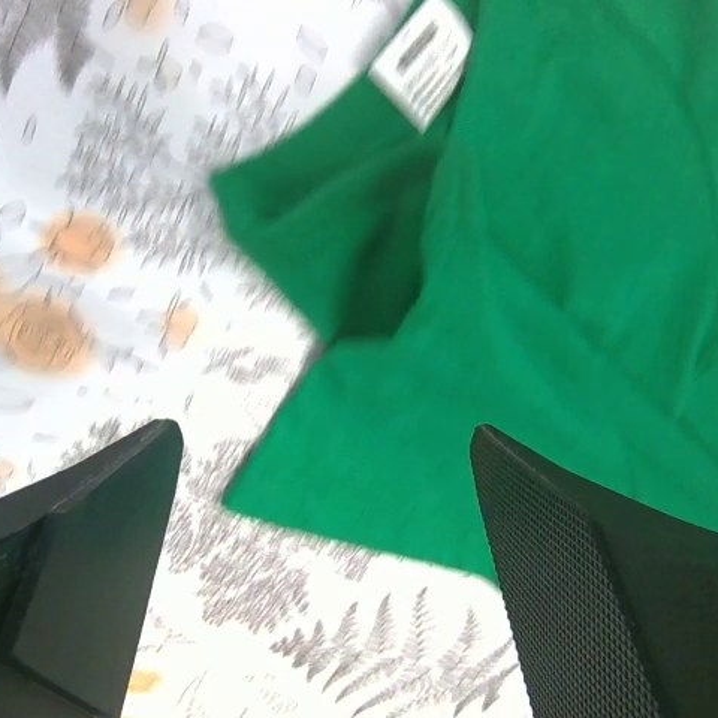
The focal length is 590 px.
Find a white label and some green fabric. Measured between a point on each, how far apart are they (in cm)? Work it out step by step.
White label: pixel (419, 68), depth ~ 19.3 cm
Green fabric: pixel (572, 268), depth ~ 23.9 cm
Gap across the image ~ 9.1 cm
Depth gap = 23.9 - 19.3 = 4.6 cm
Straight-line distance = sqrt(gap across the image**2 + depth gap**2) = sqrt(9.1**2 + 4.6**2) = 10.2 cm
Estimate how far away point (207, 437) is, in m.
0.25
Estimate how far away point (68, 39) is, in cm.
18.1
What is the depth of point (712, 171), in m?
0.23
